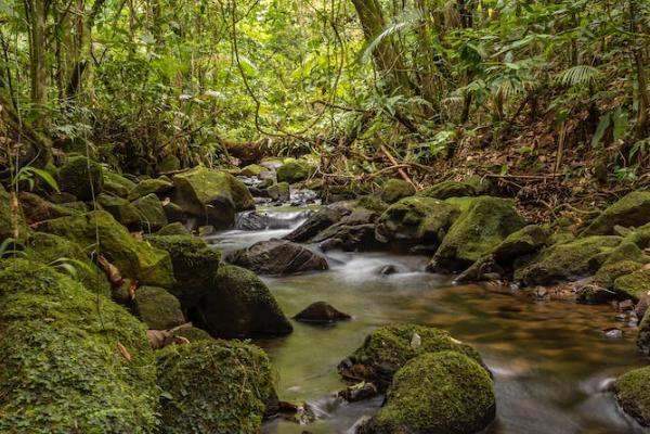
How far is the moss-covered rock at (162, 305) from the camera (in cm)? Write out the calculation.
Opposite edges: (133, 307), (181, 307)
True size ≈ 33.0 cm
Apparent size = 181 - 133 = 48 px
Focal length ≈ 570 px
Depth = focal length × true size / apparent size = 570 × 33.0 / 48 = 391.9 cm
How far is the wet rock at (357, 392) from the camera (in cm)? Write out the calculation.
Opposite edges: (341, 398), (376, 385)
True size ≈ 22.5 cm
Apparent size = √((376 - 341)² + (398 - 385)²) = 37 px
Depth = focal length × true size / apparent size = 570 × 22.5 / 37 = 346.6 cm
